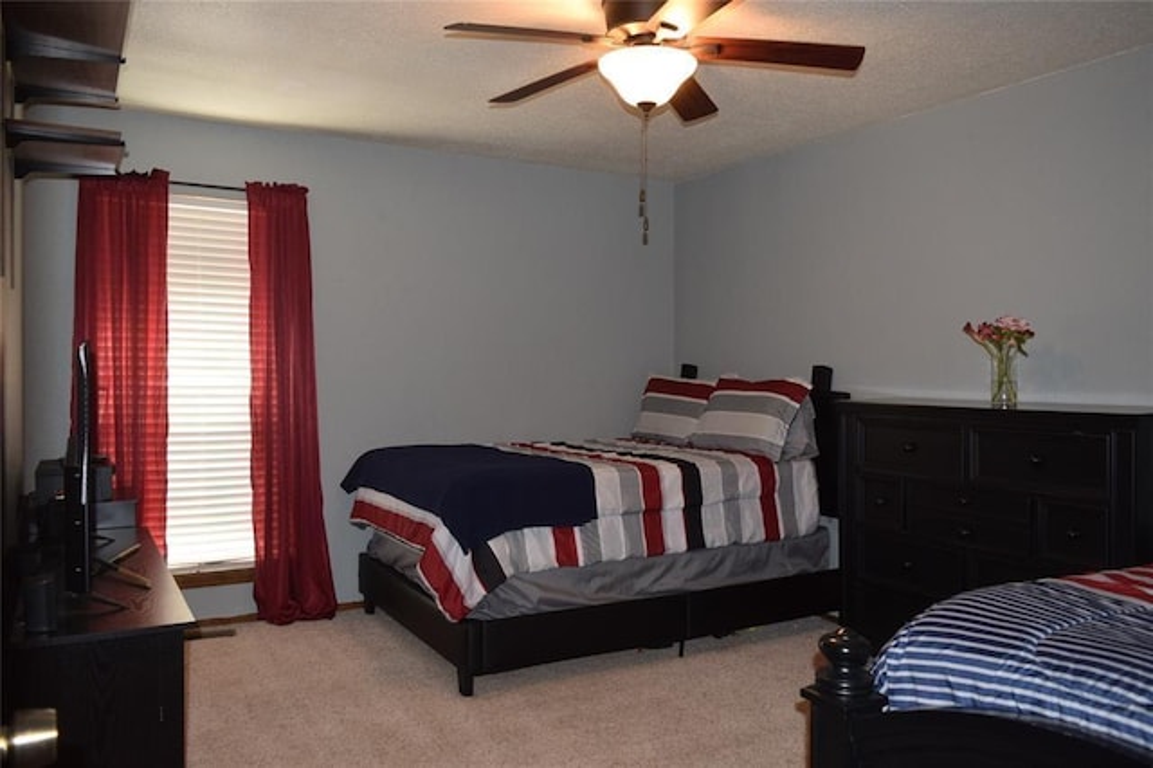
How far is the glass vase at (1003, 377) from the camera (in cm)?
354.9
